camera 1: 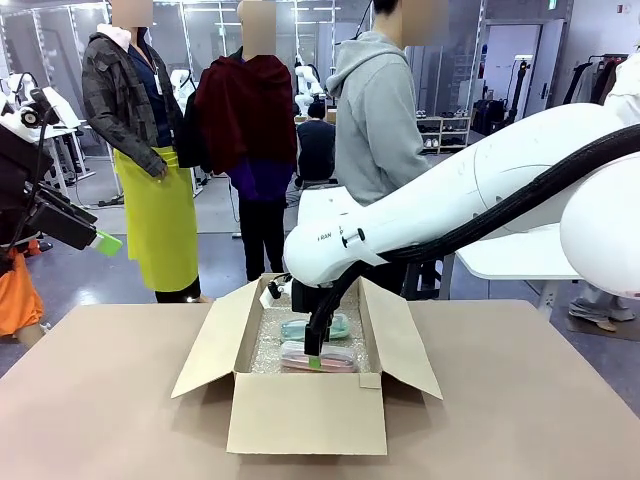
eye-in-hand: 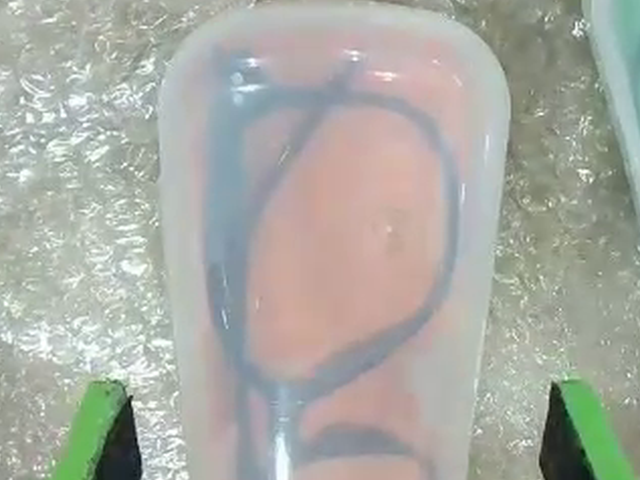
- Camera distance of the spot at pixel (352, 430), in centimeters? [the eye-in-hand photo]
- 16.8 centimeters
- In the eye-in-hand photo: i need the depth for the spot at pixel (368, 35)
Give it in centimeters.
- 13.3 centimeters
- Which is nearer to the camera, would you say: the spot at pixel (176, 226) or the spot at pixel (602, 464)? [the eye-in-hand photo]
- the spot at pixel (602, 464)
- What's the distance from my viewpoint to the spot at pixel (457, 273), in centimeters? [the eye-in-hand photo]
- 15.3 centimeters
